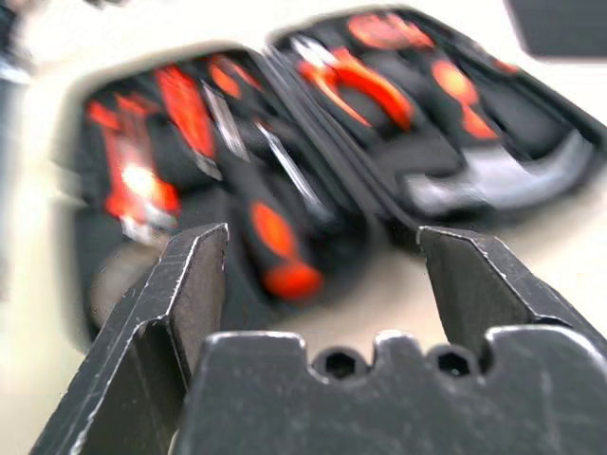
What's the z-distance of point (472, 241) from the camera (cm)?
around 7.5 cm
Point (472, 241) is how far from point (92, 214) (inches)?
around 7.6 in
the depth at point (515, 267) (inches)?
around 2.6 in
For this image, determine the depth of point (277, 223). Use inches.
around 7.3 in
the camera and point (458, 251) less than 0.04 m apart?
no
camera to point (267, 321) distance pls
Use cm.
around 15.8 cm
